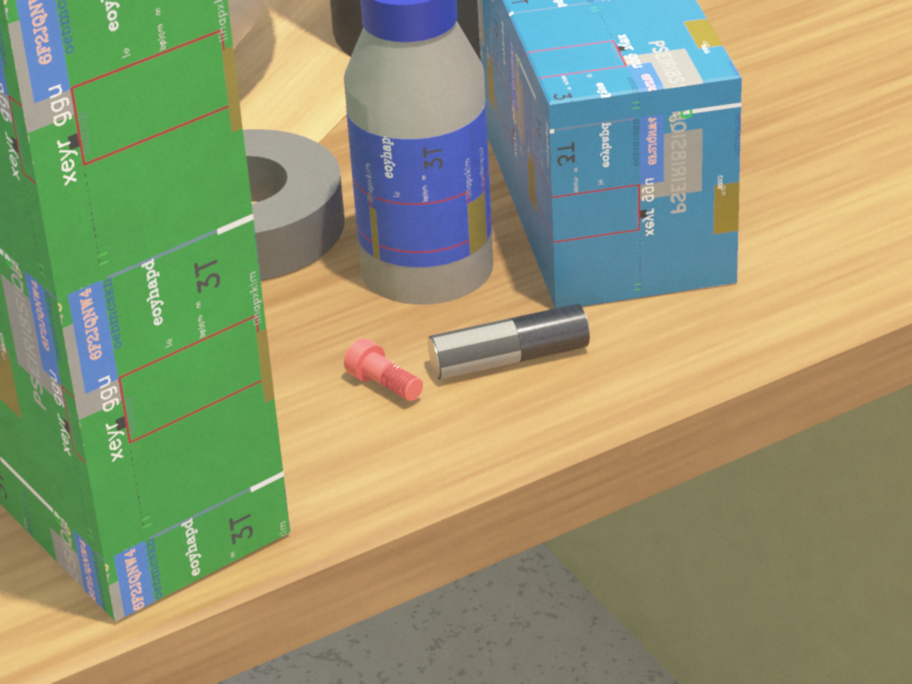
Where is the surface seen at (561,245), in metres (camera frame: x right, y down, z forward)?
(0.034, -0.031, 0.771)

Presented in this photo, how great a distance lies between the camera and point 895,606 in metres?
1.58

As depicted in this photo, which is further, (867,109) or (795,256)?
(867,109)

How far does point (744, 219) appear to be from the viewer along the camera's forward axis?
82.5 cm

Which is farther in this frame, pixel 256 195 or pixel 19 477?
pixel 256 195

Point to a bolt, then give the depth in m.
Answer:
(380, 369), 0.750 m

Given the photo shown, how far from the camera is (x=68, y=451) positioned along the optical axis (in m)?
0.65

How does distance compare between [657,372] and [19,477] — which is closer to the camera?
[19,477]

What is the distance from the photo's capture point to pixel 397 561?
706 mm

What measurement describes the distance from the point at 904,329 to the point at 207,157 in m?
0.27

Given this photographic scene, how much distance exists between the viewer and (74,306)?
61.2 centimetres

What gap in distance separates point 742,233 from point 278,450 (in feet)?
0.70

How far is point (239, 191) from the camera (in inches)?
24.75

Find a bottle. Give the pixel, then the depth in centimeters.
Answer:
[419,153], 75.9 centimeters

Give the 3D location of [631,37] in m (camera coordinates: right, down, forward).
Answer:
(0.056, -0.098, 0.770)

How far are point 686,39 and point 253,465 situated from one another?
206 mm

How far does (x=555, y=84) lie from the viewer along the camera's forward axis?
2.456 ft

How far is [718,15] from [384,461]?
0.984ft

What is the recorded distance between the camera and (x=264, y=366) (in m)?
0.66
